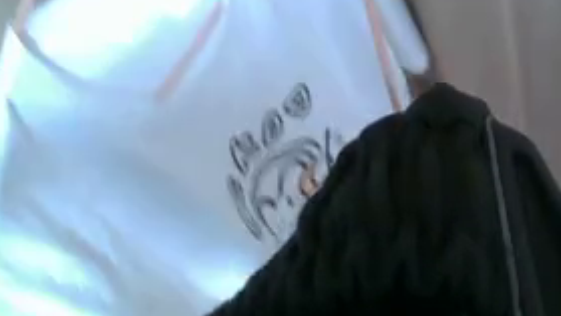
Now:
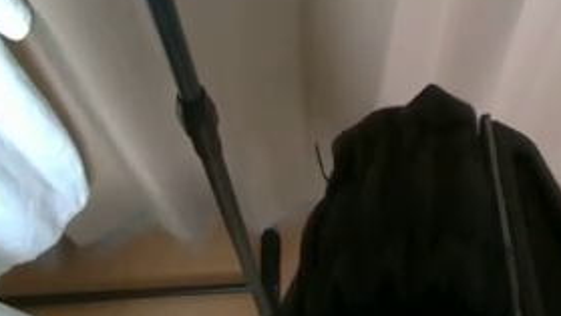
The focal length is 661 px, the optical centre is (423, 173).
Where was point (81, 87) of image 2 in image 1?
hidden
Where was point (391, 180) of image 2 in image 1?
on the gripper
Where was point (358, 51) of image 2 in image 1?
out of view
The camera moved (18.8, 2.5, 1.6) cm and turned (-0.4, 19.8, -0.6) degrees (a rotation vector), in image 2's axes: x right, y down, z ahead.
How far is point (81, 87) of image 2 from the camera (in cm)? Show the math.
In image 1: hidden, so can't triangulate
Depth by eye ≈ 82.7 cm
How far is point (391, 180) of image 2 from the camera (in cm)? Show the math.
In image 1: it moves with the camera, so can't triangulate
Depth by eye ≈ 9.8 cm
